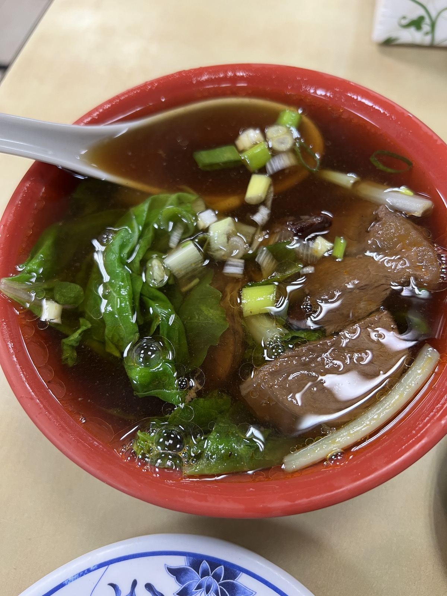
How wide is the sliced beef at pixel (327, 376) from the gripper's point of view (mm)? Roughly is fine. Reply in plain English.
Roughly 31 mm.

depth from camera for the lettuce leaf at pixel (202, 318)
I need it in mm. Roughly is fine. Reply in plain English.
Estimated at 195 mm.

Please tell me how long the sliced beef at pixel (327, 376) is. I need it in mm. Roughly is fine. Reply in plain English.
61 mm or so.

